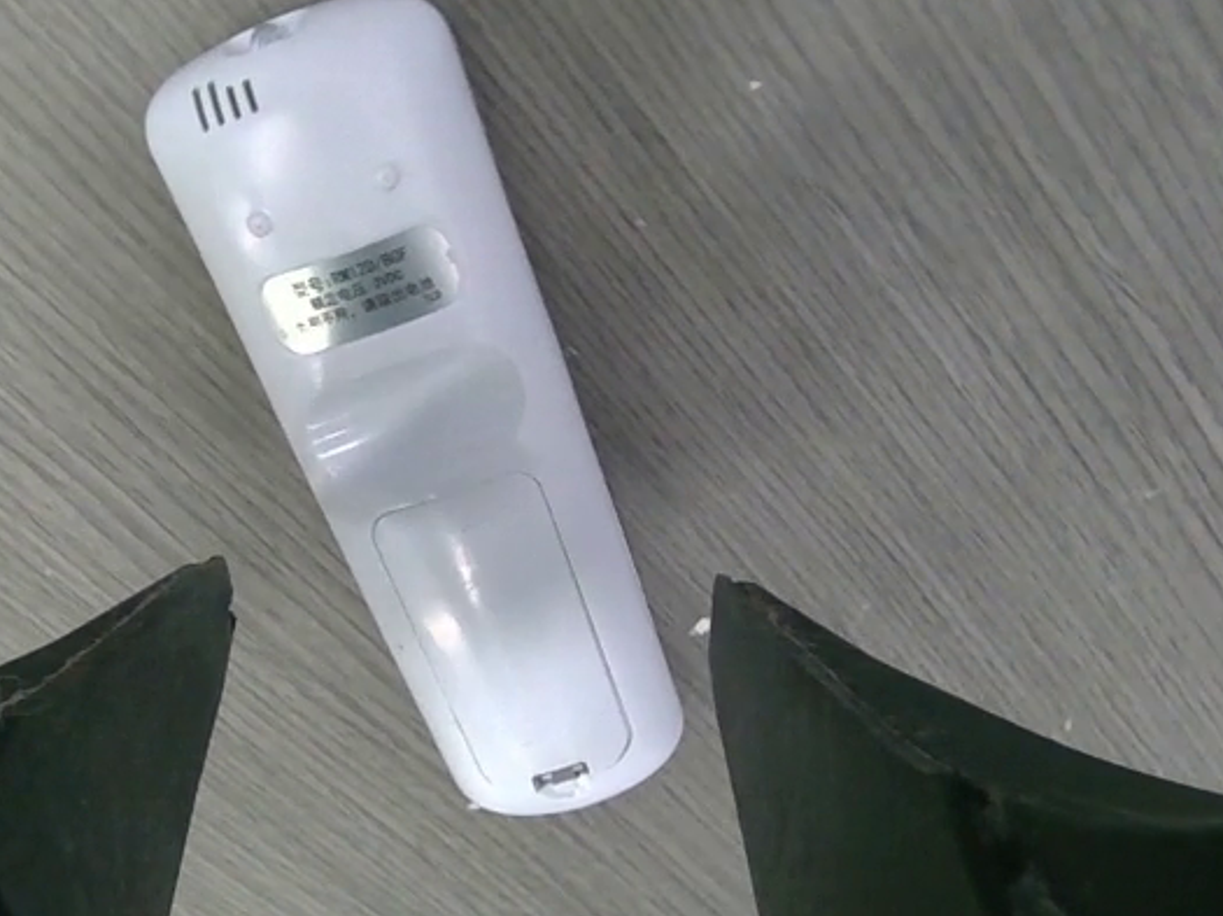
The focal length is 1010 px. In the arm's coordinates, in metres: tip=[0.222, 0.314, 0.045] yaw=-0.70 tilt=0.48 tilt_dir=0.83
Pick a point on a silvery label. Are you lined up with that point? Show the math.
Silvery label: pixel (338, 301)
Going straight down, the gripper lands at: (465, 560)
Gap right in the image ≈ -0.018 m
Gap up in the image ≈ 0.043 m
Image right, in the arm's axes = (cos(yaw), sin(yaw)) = (cos(-0.70), sin(-0.70)) = (0.765, -0.644)
Image up, in the arm's axes = (-sin(yaw), cos(yaw)) = (0.644, 0.765)
Move = gap right * image right + gap up * image up = -0.018 * (0.765, -0.644) + 0.043 * (0.644, 0.765) = (0.014, 0.044) m
Target = tip + move = (0.222, 0.314) + (0.014, 0.044) = (0.236, 0.358) m
Distance to move = sqrt(0.014^2 + 0.044^2) = 0.046 m
Lined up (within 0.02 m)? 0.046 >= 0.02, so no
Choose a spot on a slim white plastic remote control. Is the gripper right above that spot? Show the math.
Slim white plastic remote control: pixel (317, 138)
Going straight down, the gripper lands at: (465, 560)
Gap right in the image ≈ -0.019 m
Gap up in the image ≈ 0.064 m
Image right, in the arm's axes = (cos(yaw), sin(yaw)) = (cos(-0.70), sin(-0.70)) = (0.765, -0.644)
Image up, in the arm's axes = (-sin(yaw), cos(yaw)) = (0.644, 0.765)
Move = gap right * image right + gap up * image up = -0.019 * (0.765, -0.644) + 0.064 * (0.644, 0.765) = (0.027, 0.061) m
Target = tip + move = (0.222, 0.314) + (0.027, 0.061) = (0.249, 0.375) m
Distance to move = sqrt(0.027^2 + 0.061^2) = 0.067 m
Lined up (within 0.02 m)? 0.067 >= 0.02, so no
